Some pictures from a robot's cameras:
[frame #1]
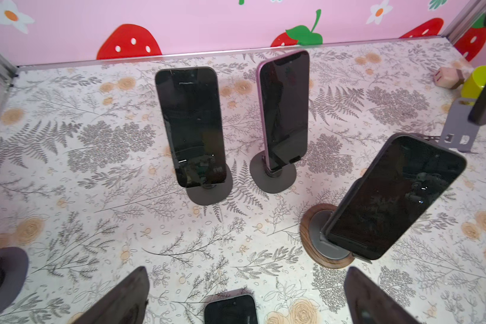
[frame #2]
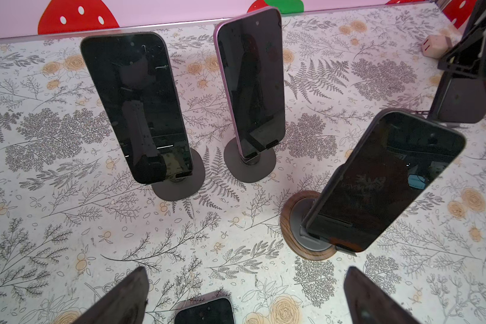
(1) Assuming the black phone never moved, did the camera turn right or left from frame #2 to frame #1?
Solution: right
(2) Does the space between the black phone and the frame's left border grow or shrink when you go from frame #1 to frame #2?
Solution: grow
